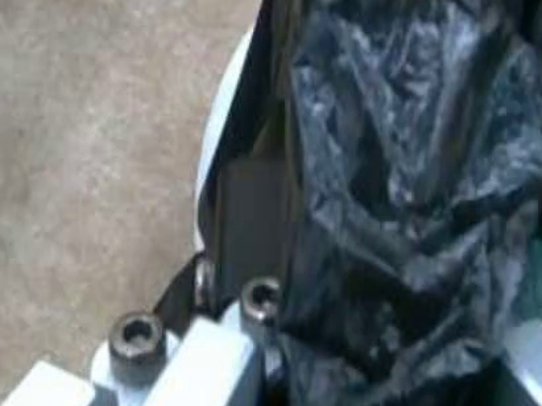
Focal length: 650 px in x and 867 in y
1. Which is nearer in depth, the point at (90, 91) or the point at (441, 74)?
point at (441, 74)
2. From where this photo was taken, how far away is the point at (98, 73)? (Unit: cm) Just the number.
62.7
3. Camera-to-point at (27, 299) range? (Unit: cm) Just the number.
53.1
